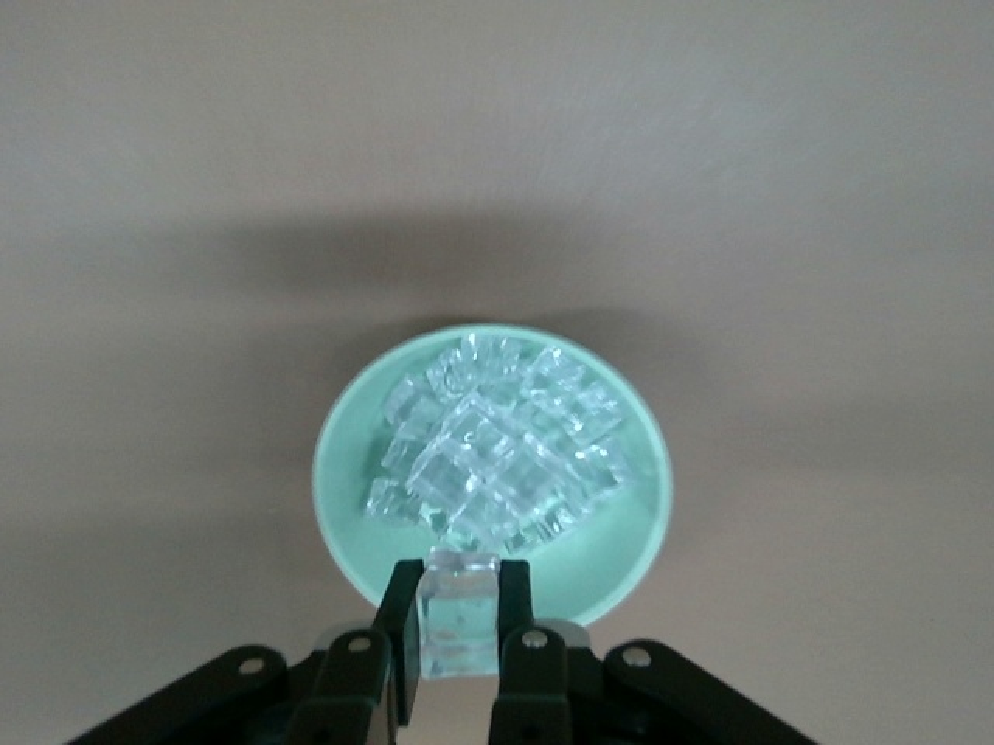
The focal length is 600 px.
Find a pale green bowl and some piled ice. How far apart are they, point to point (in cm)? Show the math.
Pale green bowl: at (584, 573), depth ~ 25.1 cm
Piled ice: at (502, 457), depth ~ 25.1 cm
Offset in the image plane ~ 6.0 cm
Depth offset = 25.1 - 25.1 = 0.0 cm
Distance = sqrt(offset in the image plane**2 + depth offset**2) = sqrt(6.0**2 + 0.0**2) = 6.0 cm
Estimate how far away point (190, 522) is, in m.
0.30
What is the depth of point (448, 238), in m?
0.25
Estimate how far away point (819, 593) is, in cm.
29.2
